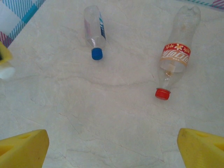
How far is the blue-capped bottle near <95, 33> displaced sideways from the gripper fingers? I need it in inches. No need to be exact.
2 inches to the left
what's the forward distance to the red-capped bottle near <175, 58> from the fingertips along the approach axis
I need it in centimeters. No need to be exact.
About 23 centimeters
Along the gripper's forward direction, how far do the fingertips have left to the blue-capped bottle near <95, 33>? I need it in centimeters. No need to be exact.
About 35 centimeters
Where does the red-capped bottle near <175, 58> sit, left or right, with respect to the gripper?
Right
